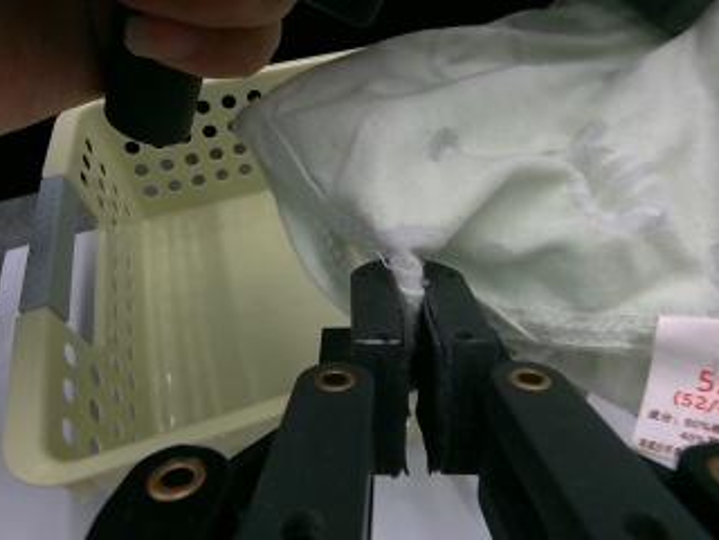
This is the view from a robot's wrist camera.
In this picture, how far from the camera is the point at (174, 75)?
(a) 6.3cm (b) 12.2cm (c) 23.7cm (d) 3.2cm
(b) 12.2cm
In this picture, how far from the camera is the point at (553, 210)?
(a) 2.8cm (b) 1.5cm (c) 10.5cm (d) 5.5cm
(c) 10.5cm
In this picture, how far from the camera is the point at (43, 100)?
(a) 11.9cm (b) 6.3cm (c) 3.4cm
(a) 11.9cm
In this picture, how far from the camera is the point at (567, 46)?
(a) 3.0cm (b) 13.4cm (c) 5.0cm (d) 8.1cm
(b) 13.4cm
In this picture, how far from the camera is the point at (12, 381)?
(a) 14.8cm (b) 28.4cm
(a) 14.8cm
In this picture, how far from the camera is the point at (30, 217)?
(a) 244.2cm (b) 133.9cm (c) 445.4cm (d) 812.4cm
(b) 133.9cm
